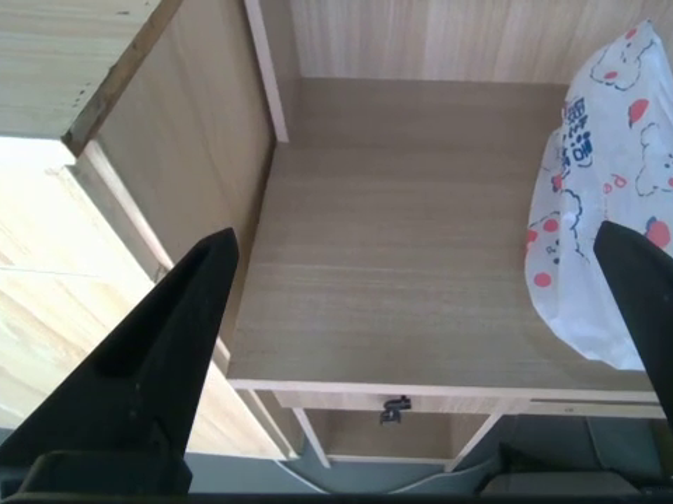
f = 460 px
(1) Where along the depth axis is the bag @ 574,268, counting from the camera?
Solution: 41.6 centimeters
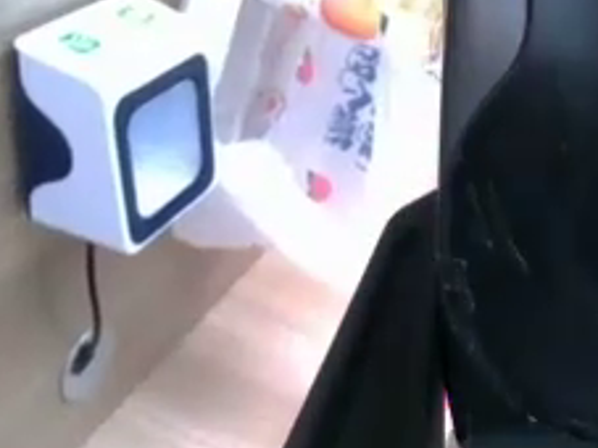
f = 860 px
(2) Where along the depth axis is the pack @ 333,72, counting from the camera?
Solution: 61.0 centimeters
